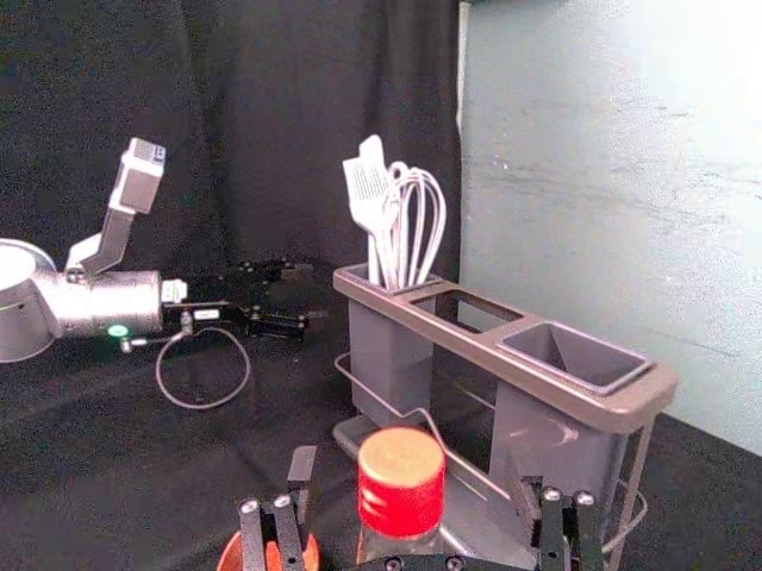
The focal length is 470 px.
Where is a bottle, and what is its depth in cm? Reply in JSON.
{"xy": [400, 458], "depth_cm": 15.6}
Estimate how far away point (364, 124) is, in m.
0.92
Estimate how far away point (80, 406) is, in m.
0.48
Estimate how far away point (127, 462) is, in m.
0.41
